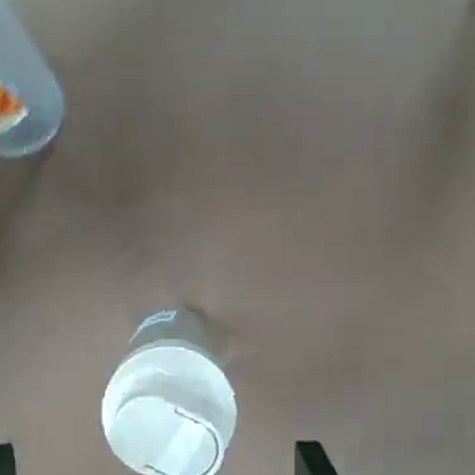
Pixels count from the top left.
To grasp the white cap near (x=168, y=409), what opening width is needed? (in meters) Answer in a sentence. Measured across, the white cap near (x=168, y=409) comes to 0.054 metres.
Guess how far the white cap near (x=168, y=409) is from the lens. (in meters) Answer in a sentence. From the lens, the white cap near (x=168, y=409) is about 0.177 metres away.
